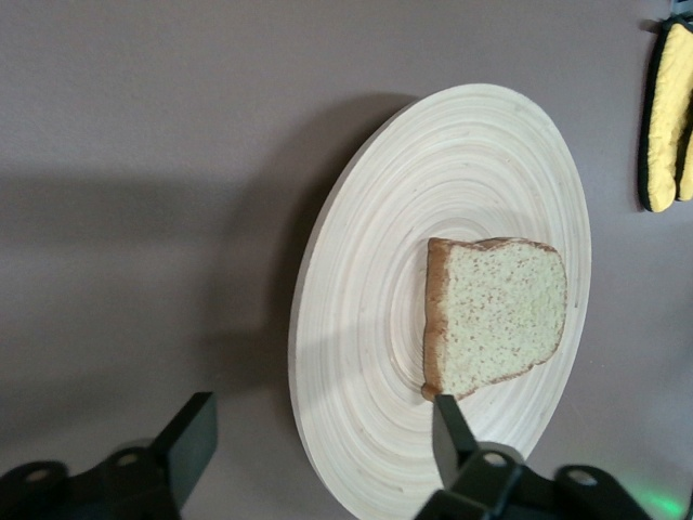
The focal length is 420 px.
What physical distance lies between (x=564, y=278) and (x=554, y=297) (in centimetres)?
1.8

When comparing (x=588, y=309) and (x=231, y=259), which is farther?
(x=588, y=309)

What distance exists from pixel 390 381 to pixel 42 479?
0.210m

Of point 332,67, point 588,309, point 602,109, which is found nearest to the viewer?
point 332,67

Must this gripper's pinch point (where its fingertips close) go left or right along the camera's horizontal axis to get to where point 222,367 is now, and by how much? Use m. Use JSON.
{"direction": "left", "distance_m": 0.058}

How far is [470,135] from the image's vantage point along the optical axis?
0.906ft

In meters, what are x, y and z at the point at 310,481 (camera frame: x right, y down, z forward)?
(-0.026, 0.142, 0.274)

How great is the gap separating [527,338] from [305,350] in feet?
0.686

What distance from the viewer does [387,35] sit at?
267 mm

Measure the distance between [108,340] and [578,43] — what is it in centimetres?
47.4

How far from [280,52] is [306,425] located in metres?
0.197

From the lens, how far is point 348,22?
0.813 ft

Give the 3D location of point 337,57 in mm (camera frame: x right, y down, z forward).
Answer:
(-7, -122, 246)

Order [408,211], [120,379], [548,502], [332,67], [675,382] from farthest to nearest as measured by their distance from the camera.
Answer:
[675,382] → [408,211] → [332,67] → [120,379] → [548,502]

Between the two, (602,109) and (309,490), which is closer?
(309,490)

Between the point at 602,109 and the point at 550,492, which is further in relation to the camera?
the point at 602,109

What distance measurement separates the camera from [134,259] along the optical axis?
0.634 ft

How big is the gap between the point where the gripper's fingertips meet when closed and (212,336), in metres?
0.087

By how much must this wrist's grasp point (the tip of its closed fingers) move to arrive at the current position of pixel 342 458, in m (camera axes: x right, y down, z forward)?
(0.006, 0.051, 0.079)

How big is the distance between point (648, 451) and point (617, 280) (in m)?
0.372

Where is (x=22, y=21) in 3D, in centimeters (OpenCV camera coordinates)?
(-12.5, -9.3, 16.0)

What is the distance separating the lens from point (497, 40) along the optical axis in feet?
1.099

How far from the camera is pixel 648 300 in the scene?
62.0 centimetres

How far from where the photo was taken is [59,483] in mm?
102

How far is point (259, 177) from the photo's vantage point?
226mm

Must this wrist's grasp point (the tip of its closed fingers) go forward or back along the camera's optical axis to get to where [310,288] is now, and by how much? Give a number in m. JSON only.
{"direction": "forward", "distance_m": 0.039}

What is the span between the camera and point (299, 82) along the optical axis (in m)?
0.233
